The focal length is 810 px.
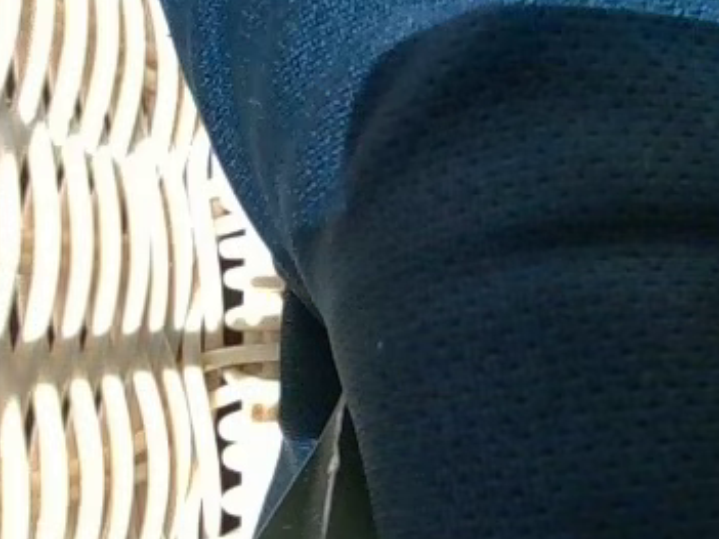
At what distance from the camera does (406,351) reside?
65 millimetres

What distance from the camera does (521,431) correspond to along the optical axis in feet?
0.194

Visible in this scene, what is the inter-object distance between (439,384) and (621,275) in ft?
0.053

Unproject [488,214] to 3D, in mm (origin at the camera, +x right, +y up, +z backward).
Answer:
(10, 4, -61)

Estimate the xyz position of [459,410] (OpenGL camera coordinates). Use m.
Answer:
(0.008, -0.011, -0.062)

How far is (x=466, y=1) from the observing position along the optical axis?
0.062 metres

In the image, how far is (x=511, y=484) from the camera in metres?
0.059

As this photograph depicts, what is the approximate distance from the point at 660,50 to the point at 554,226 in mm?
16

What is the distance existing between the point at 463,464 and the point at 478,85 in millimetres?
29

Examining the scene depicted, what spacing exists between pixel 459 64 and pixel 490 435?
1.12 inches

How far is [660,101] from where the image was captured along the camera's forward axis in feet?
0.198

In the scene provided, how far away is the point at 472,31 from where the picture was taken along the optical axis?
0.202ft

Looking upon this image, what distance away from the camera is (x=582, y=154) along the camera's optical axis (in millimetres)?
60

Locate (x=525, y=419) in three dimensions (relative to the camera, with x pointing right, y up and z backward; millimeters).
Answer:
(12, -11, -59)

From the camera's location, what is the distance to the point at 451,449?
0.062 metres

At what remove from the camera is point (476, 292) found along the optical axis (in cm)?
6.1

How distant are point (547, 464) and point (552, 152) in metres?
0.023
